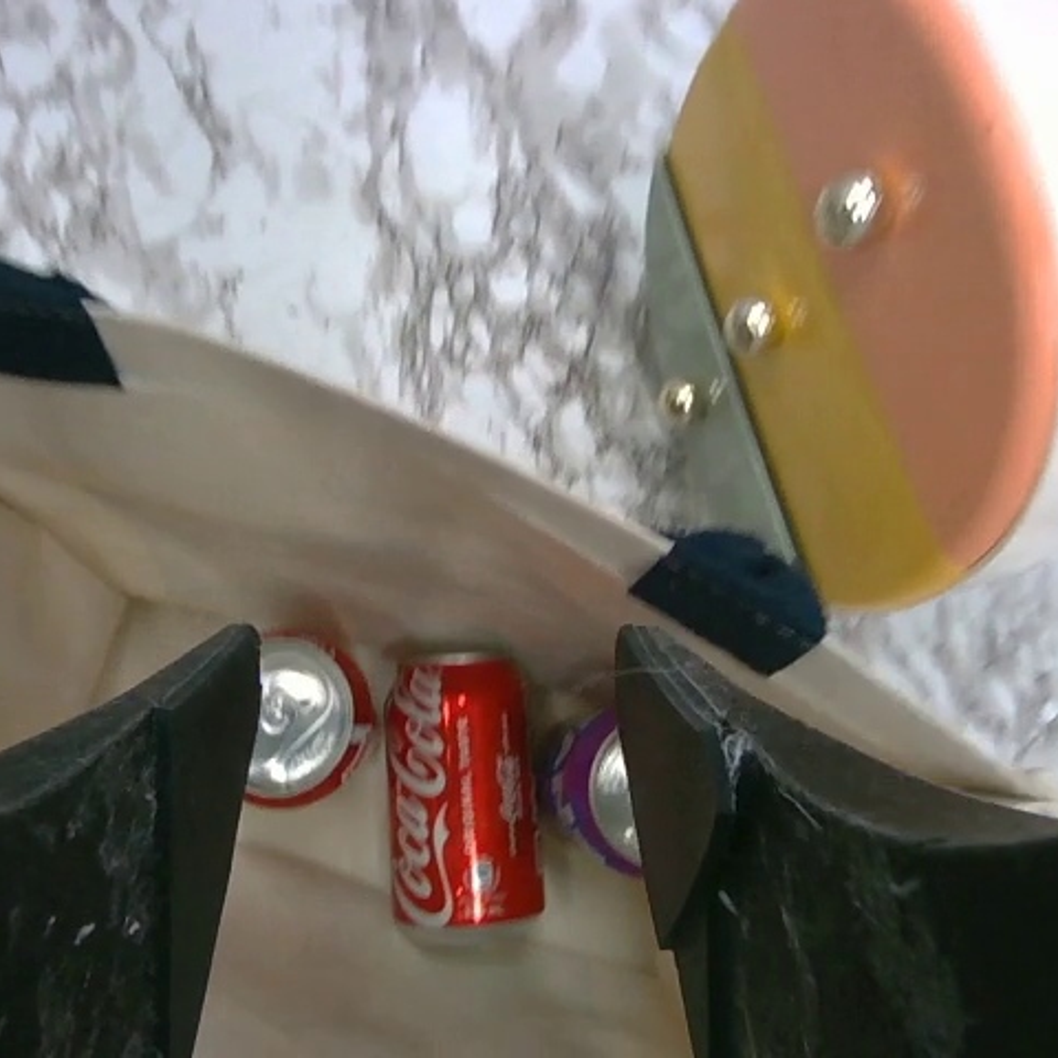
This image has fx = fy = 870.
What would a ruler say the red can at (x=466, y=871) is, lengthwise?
Roughly 4.4 inches.

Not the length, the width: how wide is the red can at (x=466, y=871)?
Roughly 2.3 inches.

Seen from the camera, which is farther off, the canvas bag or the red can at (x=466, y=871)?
The red can.

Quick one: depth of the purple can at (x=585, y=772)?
Roughly 12.4 inches.

